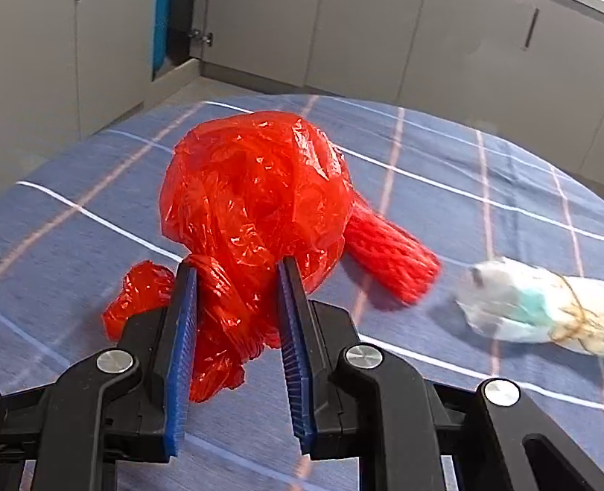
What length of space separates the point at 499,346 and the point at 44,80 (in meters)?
1.109

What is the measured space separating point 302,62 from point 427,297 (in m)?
1.628

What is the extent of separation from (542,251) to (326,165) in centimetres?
28.6

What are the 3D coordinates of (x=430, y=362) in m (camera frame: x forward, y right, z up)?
(0.248, 0.073, -0.067)

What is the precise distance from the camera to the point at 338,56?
5.506 feet

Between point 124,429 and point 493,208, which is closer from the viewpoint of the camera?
point 124,429

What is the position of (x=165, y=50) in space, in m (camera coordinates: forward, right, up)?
(1.795, -0.580, 0.836)

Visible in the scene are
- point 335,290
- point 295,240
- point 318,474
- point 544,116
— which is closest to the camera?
point 295,240

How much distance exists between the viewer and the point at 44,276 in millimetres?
218

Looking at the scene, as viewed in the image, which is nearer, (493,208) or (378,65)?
(493,208)

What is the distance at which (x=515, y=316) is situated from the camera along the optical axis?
9.75 inches

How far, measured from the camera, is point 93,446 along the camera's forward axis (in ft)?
0.195

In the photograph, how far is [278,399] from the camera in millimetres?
213

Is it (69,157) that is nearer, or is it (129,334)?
(129,334)

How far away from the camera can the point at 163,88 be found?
161.4cm

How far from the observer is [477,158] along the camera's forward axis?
1.417ft

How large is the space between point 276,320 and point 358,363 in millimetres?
45

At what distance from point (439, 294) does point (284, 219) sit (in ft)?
0.638

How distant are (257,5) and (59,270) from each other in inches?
66.22

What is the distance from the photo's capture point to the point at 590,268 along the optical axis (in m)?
0.335

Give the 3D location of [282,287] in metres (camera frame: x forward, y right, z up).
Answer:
(0.112, -0.005, -0.010)

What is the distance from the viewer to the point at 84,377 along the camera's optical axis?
0.237ft

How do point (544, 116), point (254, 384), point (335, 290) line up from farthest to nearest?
point (544, 116)
point (335, 290)
point (254, 384)
